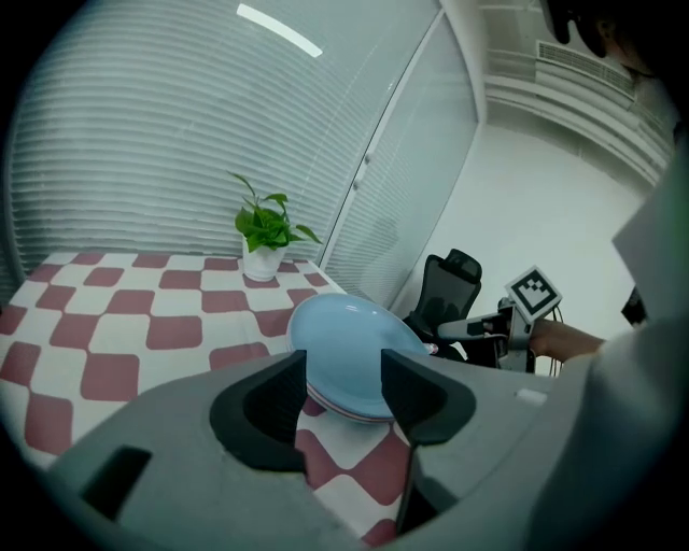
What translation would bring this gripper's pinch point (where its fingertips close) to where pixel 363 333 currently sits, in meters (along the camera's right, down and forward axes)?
(0.030, 0.070, 0.206)

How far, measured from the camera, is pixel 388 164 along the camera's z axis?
0.617 meters

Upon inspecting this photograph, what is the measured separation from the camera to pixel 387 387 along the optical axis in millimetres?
84

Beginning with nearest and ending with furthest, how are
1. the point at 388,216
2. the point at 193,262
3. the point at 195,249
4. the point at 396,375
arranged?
the point at 396,375 → the point at 193,262 → the point at 195,249 → the point at 388,216

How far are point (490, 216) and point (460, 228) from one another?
0.989 feet

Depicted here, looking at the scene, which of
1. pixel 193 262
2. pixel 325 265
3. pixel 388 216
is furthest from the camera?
pixel 388 216

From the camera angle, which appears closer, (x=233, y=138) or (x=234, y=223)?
(x=233, y=138)

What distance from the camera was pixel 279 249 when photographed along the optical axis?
0.339 m

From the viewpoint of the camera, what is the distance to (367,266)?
3.070ft

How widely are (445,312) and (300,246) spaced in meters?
1.121

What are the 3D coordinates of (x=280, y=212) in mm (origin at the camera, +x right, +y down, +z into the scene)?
(-192, -179, 451)

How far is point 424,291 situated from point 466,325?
0.992 metres

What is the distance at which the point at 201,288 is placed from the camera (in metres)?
0.258

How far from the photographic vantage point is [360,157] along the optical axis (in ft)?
1.724

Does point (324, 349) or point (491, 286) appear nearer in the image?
point (324, 349)

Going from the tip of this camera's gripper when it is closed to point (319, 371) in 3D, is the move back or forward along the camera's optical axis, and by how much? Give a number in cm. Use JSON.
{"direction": "forward", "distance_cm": 9.7}

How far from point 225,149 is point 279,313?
0.412 metres

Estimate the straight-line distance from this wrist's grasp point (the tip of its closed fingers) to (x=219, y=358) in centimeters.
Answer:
19.7

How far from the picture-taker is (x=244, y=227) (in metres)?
0.316

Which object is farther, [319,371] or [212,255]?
[212,255]

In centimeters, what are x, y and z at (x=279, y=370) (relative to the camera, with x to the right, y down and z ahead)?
(-2.8, 4.3, 6.1)

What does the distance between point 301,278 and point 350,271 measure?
0.414 meters

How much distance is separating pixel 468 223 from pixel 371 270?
3.468 ft

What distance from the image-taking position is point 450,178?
110.1 cm

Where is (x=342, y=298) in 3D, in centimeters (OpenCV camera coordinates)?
(-0.4, 5.7, 34.5)

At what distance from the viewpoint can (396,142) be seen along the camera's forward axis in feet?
1.901

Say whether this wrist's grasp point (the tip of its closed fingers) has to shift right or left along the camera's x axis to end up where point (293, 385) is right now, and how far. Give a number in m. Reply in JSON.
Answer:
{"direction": "left", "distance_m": 0.034}
